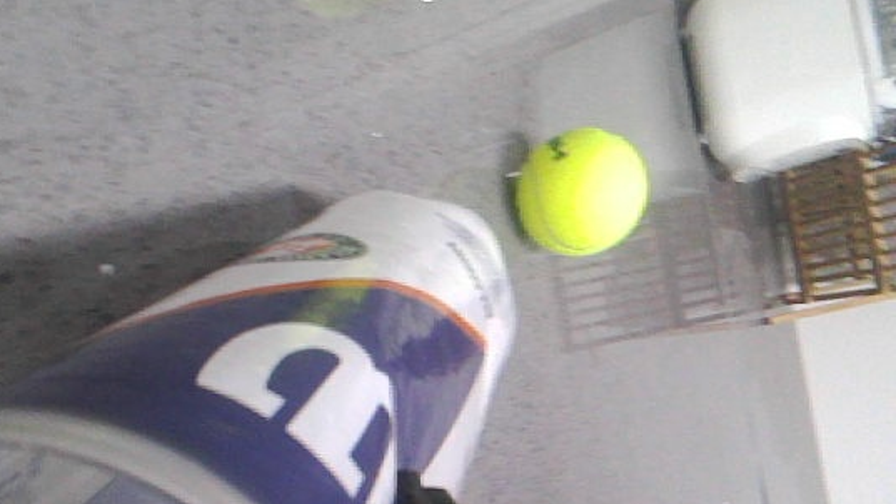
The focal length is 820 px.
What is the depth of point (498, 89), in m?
0.420
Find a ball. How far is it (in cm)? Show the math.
Position in the image: (583, 184)
Edges: (562, 253), (602, 131)
Size in the image = sqrt((602 - 562)**2 + (253 - 131)**2) = 128 px
Physical size ~ 6.4 cm
Distance from the camera = focal length * physical size / size in the image = 820 * 6.4 / 128 = 41.0 cm
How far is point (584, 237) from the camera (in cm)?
42.4
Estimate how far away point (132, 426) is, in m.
0.091
